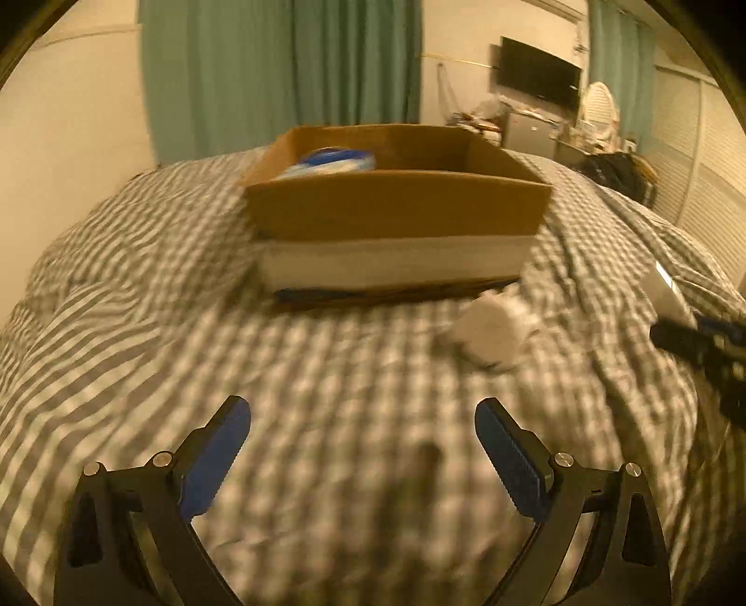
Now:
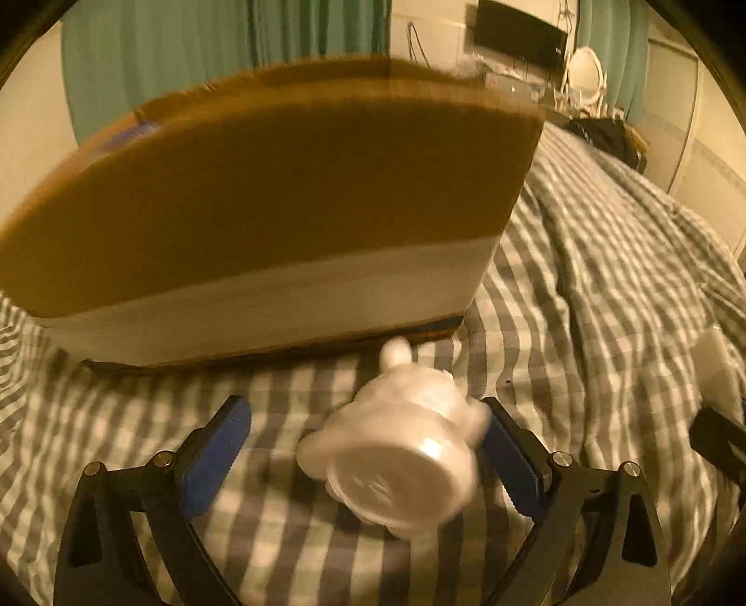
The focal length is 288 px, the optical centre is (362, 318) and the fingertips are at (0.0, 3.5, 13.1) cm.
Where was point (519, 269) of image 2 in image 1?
[543, 264]
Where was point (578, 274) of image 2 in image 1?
[578, 267]
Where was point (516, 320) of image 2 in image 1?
[544, 287]
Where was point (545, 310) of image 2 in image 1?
[560, 285]
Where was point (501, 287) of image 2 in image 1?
[535, 272]
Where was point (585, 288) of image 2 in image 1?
[583, 275]
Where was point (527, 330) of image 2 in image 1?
[551, 291]
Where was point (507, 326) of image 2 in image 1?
[540, 288]
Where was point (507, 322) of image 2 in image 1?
[539, 286]
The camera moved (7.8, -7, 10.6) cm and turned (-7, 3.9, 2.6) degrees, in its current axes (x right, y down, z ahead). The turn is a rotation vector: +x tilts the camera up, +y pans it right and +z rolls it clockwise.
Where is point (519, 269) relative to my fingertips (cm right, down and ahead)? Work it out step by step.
In image 1: (543, 264)
Lens distortion: too large to triangulate
Depth ≈ 16.3 cm
Right of the camera ≈ 10.1 cm
Down from the camera ≈ -3.2 cm
From the fingertips = (right, down, depth) - fingertips = (10.1, -3.2, 16.3) - (0.0, 3.5, 13.1) = (10.1, -6.7, 3.2) cm
Between the fingers? no
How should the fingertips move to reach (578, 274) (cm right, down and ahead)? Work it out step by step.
In image 1: (578, 267)
Lens distortion: too large to triangulate
Depth ≈ 14.7 cm
Right of the camera ≈ 14.1 cm
Down from the camera ≈ -2.9 cm
From the fingertips = (right, down, depth) - fingertips = (14.1, -2.9, 14.7) - (0.0, 3.5, 13.1) = (14.1, -6.4, 1.6) cm
Between the fingers? no
